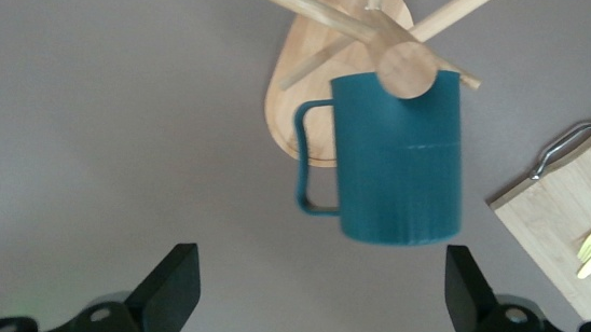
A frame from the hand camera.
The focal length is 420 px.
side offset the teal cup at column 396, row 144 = Right 3.6 cm
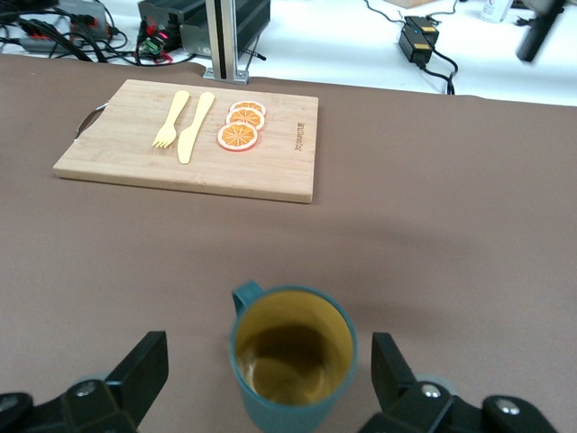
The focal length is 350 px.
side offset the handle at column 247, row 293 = Left 2.3 cm
